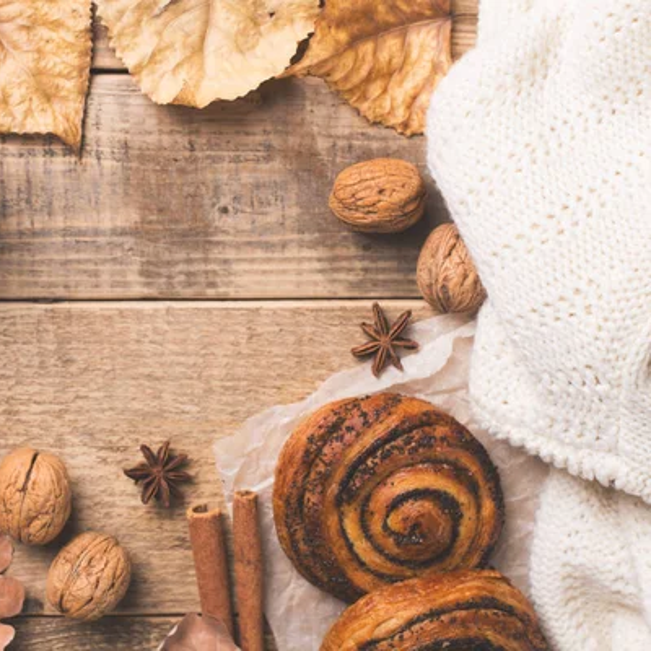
true width of the walnut at 378,196 - 0.030 meters
object width the pastry swirl at 384,495 - 0.091 meters
the pastry swirl at 384,495 camera range - 0.623 meters
